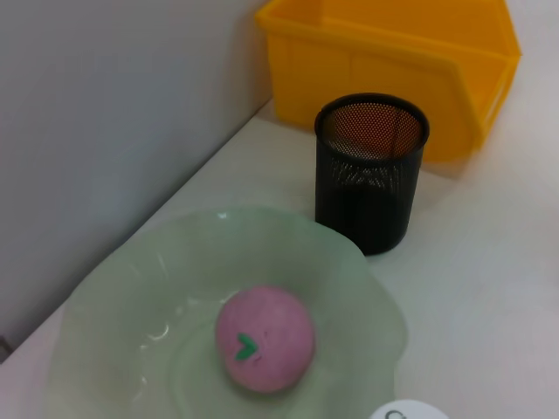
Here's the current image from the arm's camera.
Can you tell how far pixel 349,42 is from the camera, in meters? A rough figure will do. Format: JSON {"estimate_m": 0.45}
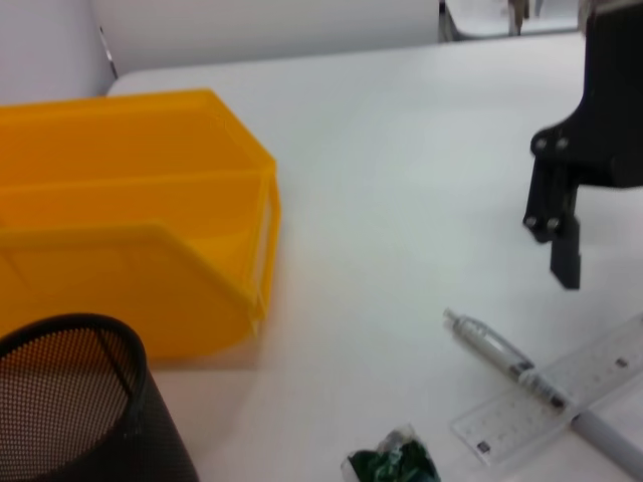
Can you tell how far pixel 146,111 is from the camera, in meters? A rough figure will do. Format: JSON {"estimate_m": 0.40}
